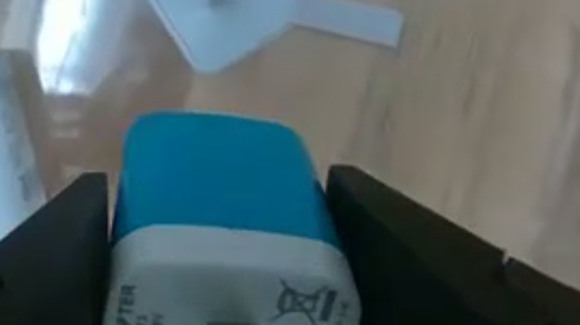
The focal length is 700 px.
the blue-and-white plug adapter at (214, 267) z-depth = 81mm
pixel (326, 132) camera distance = 195mm
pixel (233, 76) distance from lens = 188mm
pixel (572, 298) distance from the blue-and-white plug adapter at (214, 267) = 36mm
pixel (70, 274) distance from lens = 71mm
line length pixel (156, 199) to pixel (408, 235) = 30mm
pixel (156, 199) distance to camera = 88mm
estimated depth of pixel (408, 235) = 85mm
